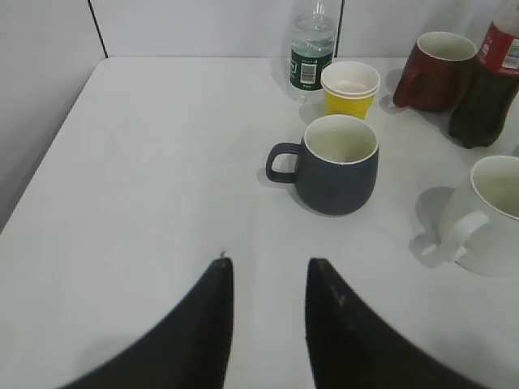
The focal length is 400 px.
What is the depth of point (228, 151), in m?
0.517
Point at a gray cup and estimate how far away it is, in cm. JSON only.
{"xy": [335, 164], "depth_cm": 39.1}
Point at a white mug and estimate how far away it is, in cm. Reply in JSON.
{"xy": [484, 216], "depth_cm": 34.0}
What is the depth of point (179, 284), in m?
0.385
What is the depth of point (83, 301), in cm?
37.2
